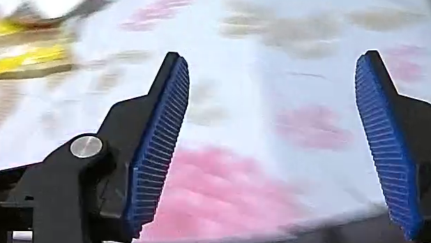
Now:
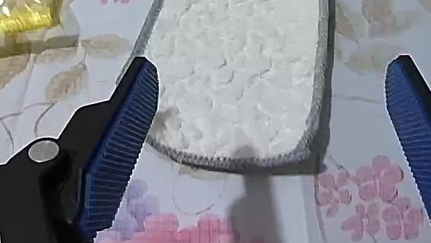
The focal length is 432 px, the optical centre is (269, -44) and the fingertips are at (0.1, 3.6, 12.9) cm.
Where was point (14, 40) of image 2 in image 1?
[51, 69]
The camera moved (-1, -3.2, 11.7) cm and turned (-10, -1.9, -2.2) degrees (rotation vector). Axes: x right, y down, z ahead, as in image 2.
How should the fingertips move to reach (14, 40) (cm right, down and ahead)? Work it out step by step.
In image 1: (51, 69)
Lens distortion: too large to triangulate
Depth by eye ≈ 22.7 cm
Right of the camera ≈ -15.6 cm
Down from the camera ≈ 5.1 cm
Offset = (right, down, depth) - fingertips = (-15.6, 5.1, 22.7) - (0.1, 3.6, 12.9) = (-15.7, 1.5, 9.8) cm
Between the fingers? no
